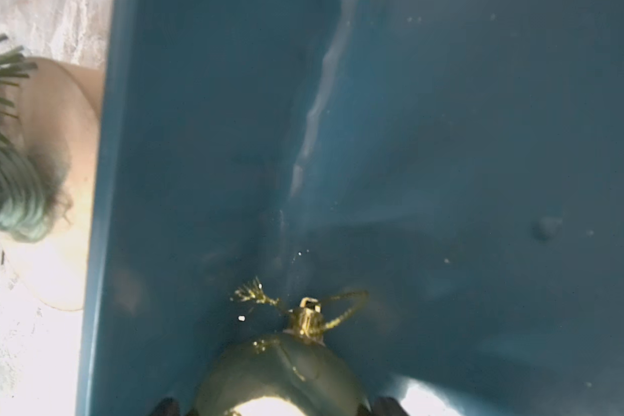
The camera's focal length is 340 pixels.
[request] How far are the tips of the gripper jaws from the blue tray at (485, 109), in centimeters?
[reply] It's 9 cm.
